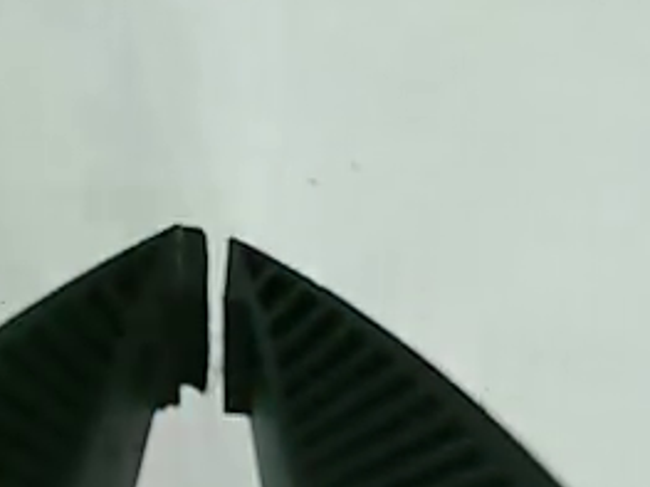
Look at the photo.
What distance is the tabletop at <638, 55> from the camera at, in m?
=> I'd say 0.202 meters.
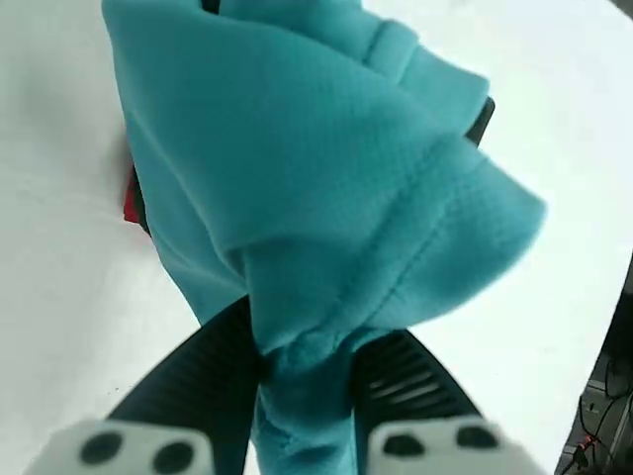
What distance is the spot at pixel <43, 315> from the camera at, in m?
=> I'd say 0.236 meters.
